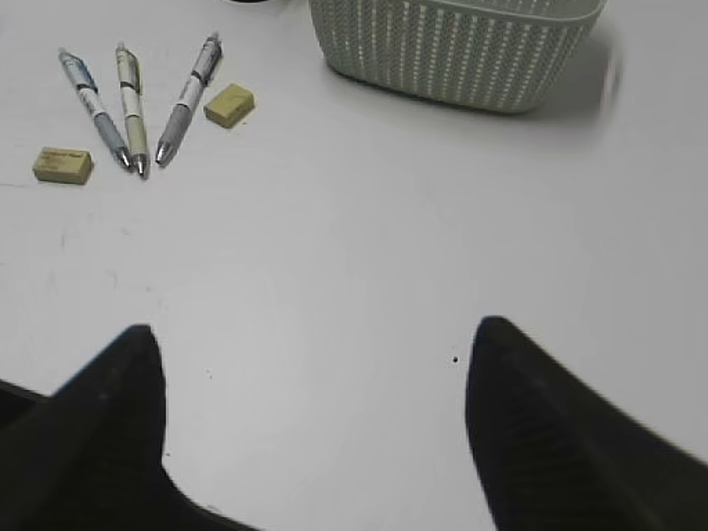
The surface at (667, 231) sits 43.4 cm from the camera.
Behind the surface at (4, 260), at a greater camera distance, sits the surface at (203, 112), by 8.0 cm.
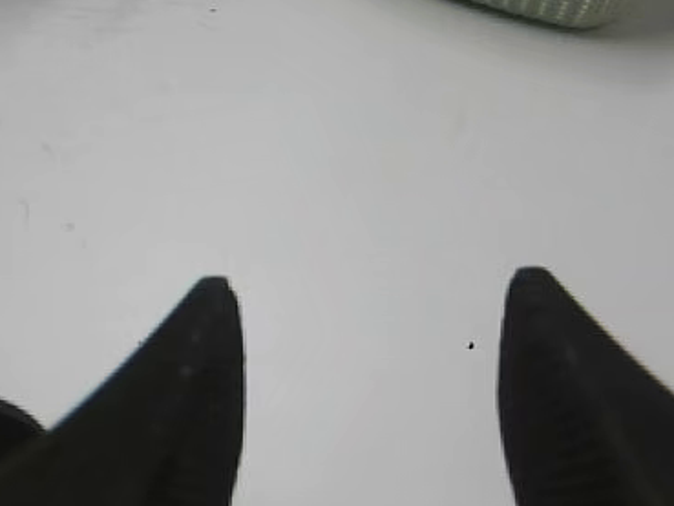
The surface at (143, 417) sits 8.7 cm from the camera.
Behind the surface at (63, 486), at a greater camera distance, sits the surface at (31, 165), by 34.4 cm.
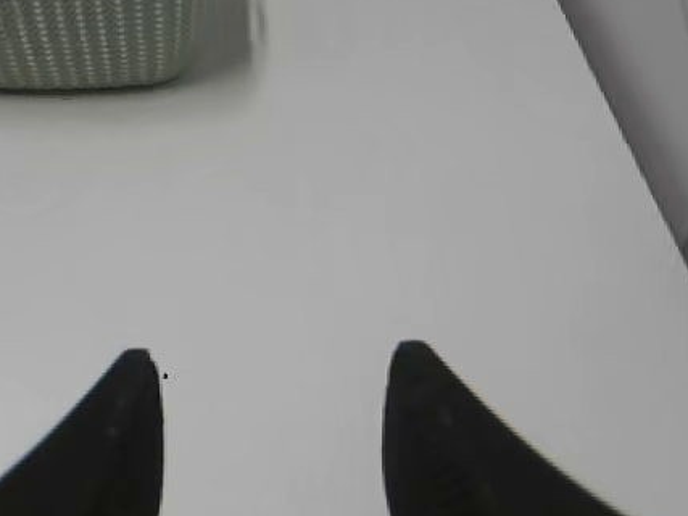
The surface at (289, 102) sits 49.2 cm from the camera.
